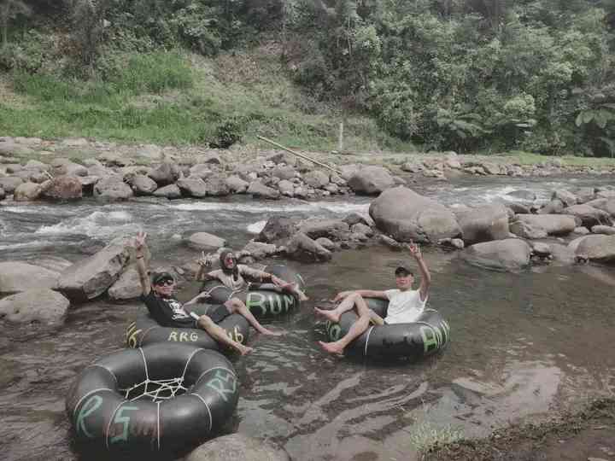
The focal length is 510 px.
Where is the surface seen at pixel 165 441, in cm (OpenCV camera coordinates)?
(-107, 160, 384)

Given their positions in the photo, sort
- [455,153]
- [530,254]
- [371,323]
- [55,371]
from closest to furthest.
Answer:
[55,371] < [371,323] < [530,254] < [455,153]

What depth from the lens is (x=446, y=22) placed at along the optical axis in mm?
32250

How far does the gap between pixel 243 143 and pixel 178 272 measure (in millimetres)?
15952

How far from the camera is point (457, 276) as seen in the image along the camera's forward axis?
368 inches

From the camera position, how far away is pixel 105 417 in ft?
12.6

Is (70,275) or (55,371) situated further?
(70,275)

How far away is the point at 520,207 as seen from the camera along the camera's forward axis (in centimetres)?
1435

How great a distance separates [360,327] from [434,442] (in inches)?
72.5

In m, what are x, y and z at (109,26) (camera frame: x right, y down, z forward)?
(-11.07, -11.46, 28.47)

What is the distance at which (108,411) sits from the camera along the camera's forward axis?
388 cm

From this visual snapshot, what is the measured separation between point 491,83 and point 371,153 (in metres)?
10.7

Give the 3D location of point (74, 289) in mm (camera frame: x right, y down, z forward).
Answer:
(-3279, 836, 7160)

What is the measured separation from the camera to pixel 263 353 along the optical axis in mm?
6062

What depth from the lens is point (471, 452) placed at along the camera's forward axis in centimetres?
414

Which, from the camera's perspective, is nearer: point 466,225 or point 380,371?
point 380,371

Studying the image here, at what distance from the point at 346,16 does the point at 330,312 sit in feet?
86.4

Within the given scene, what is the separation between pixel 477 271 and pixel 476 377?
4.44 meters

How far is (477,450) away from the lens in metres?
4.17

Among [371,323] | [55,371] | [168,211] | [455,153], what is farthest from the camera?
[455,153]

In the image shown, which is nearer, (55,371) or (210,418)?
(210,418)

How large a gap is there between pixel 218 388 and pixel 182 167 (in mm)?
13723

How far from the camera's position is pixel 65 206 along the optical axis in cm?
1299
